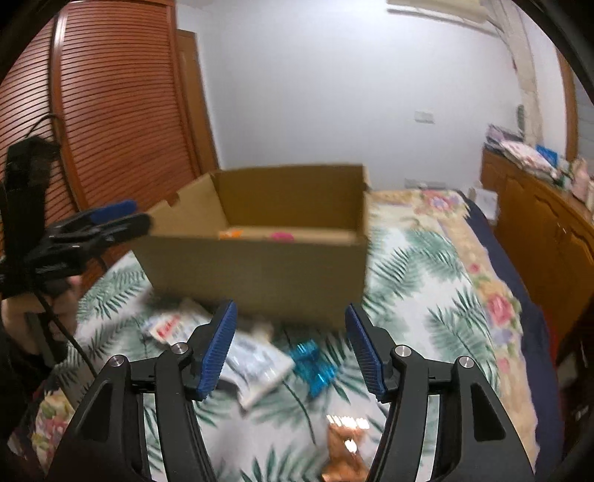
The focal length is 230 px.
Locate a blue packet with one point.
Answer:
(312, 365)

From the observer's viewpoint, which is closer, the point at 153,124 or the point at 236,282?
the point at 236,282

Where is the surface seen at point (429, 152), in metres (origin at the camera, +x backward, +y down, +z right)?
(-1.605, -0.812, 1.202)

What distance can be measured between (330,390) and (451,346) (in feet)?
0.47

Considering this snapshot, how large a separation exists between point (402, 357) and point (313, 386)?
0.434ft

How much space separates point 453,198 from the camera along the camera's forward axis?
1016mm

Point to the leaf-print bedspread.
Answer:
(427, 297)

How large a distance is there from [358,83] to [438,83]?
69.9 centimetres

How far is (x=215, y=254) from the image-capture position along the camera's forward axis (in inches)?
8.40

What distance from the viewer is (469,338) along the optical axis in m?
0.19

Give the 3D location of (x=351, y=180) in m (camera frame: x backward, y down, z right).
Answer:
(-0.364, -0.111, 0.101)

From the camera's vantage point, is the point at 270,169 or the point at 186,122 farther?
the point at 186,122

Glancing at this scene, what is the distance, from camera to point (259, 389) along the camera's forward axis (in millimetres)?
178

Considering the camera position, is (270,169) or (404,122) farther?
(404,122)

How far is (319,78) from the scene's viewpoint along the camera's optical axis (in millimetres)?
1514

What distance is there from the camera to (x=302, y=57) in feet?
4.71

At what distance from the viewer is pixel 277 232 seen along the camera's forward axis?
0.44 metres

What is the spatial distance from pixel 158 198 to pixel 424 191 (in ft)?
4.58

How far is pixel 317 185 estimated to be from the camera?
38.7cm
